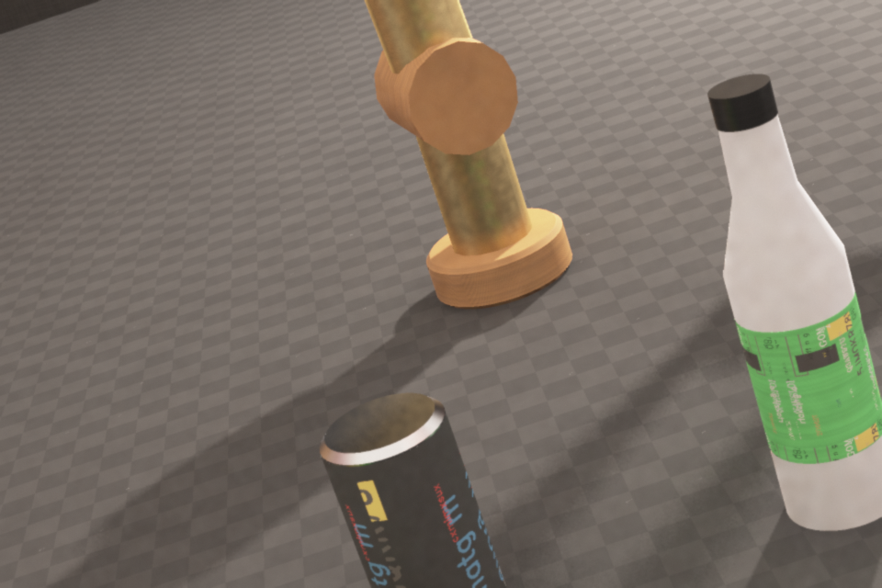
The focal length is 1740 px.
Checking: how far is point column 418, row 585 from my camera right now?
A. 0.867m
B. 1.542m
A.
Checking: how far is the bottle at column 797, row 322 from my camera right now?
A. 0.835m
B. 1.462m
A.
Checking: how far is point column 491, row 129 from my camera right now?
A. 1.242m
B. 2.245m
A.
